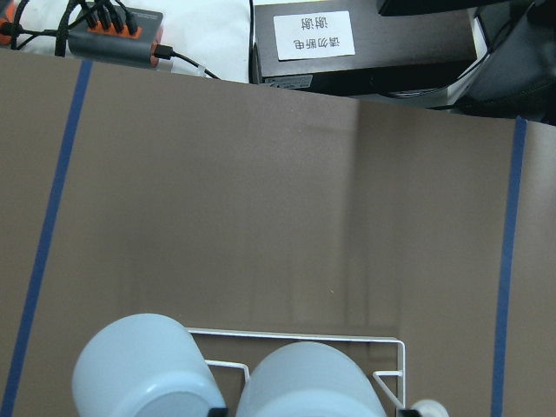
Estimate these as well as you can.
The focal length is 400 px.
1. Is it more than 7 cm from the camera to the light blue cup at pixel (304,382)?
Yes
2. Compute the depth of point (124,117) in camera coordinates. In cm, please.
Roughly 35.9 cm
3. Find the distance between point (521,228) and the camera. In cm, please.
Roughly 35.9 cm
